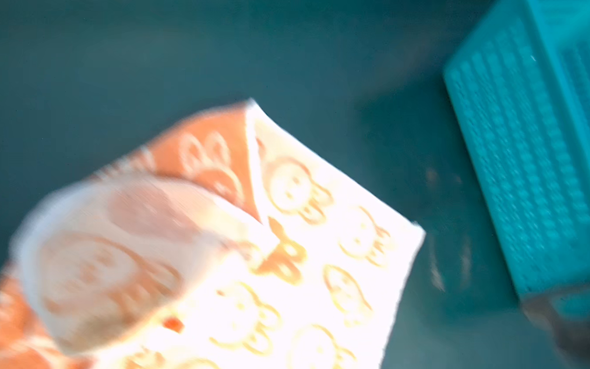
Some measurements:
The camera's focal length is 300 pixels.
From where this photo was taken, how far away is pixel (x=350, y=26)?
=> 33.4 cm
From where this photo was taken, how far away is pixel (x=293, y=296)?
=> 23.6 cm
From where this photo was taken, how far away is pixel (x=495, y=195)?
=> 34.4 cm
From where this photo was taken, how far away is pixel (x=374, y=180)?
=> 30.2 cm
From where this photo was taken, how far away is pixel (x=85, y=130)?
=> 19.8 cm
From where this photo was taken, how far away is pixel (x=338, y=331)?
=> 24.6 cm
